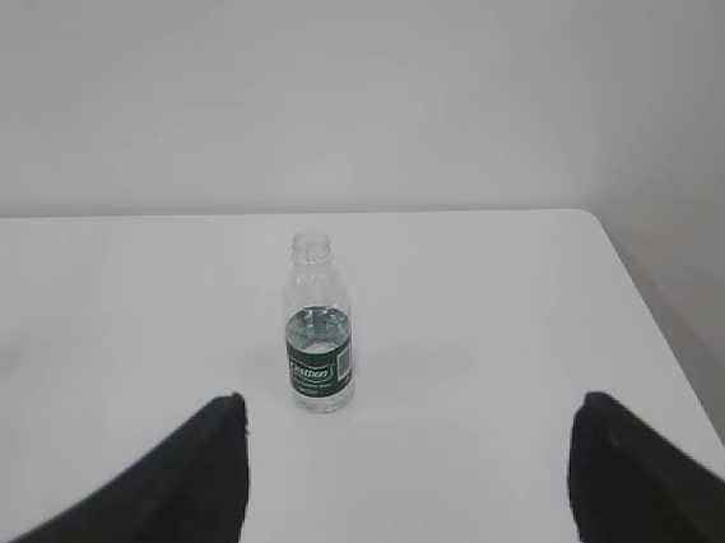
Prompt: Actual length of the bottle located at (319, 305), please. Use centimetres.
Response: About 15.9cm.

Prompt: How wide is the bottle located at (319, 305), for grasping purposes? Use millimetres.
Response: About 52mm.

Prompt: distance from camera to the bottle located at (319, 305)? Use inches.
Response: About 19.6in.

